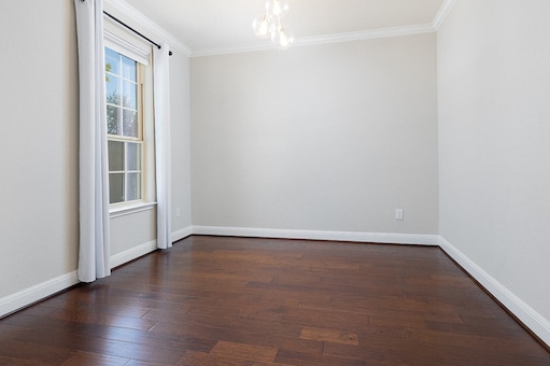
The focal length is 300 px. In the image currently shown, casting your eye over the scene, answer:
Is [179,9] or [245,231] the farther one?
[245,231]

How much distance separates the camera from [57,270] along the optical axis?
2.51 metres

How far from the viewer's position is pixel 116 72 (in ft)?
10.7

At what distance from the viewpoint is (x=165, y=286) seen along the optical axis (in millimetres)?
2631

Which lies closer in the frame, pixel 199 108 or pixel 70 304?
pixel 70 304

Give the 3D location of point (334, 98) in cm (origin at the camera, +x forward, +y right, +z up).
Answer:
(389, 79, 113)

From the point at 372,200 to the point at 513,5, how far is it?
244 cm

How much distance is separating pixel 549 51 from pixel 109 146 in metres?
3.67

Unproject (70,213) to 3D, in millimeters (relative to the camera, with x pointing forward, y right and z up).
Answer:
(2585, -1728, -251)

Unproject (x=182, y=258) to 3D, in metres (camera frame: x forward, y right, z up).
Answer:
(3.40, -1.02, -0.83)

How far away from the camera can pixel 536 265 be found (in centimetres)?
176

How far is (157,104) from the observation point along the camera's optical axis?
3638 mm

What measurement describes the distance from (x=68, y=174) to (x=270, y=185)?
2.35 m

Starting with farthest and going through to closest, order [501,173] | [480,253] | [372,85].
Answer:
[372,85] > [480,253] > [501,173]

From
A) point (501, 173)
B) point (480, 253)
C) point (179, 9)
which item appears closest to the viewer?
point (501, 173)

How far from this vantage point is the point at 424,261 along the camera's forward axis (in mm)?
3188

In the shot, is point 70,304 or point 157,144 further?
point 157,144

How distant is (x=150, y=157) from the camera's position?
3.69 metres

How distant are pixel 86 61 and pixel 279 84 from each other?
2288 mm

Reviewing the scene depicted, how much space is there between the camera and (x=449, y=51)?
123 inches

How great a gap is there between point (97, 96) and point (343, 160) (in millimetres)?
2826

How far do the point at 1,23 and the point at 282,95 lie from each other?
9.34ft

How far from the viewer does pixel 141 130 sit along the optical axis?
366cm
